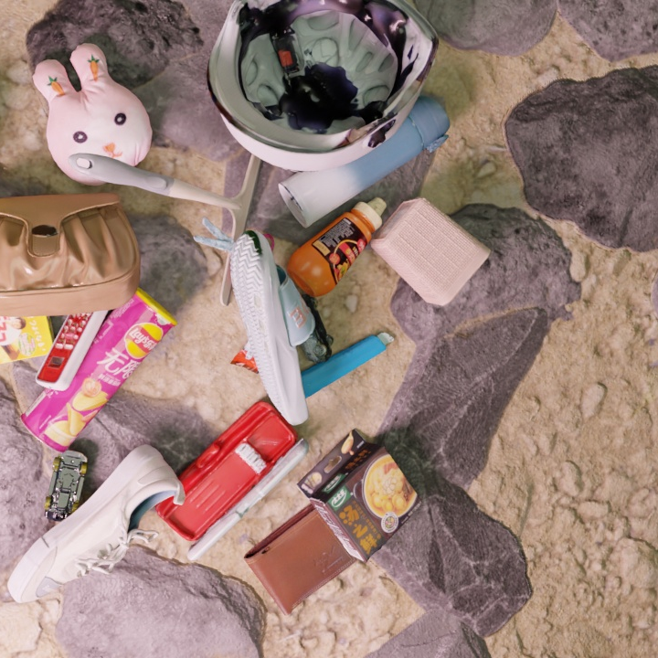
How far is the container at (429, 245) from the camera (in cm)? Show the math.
Opposite edges: (388, 216), (467, 282)
Actual size across the view ≈ 12.8 cm
Size in pixels = √((467 - 388)² + (282 - 216)²) = 103 px
Focal length ≈ 840 px
Depth = focal length × actual size / size in pixels = 840 × 12.8 / 103 = 104.4 cm
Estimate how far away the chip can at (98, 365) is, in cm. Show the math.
Opposite edges: (158, 302), (38, 438)
Actual size across the view ≈ 21.8 cm
Size in pixels = √((158 - 38)² + (438 - 302)²) = 181 px
Depth = focal length × actual size / size in pixels = 840 × 21.8 / 181 = 101.2 cm
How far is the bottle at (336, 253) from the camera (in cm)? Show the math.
Opposite edges: (297, 287), (383, 200)
Actual size across the view ≈ 15.2 cm
Size in pixels = √((383 - 297)² + (287 - 200)²) = 122 px
Depth = focal length × actual size / size in pixels = 840 × 15.2 / 122 = 104.7 cm
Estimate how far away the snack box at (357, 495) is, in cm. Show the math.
Opposite edges: (325, 456), (394, 533)
Actual size across the view ≈ 13.5 cm
Size in pixels = √((394 - 325)² + (533 - 456)²) = 103 px
Depth = focal length × actual size / size in pixels = 840 × 13.5 / 103 = 110.1 cm
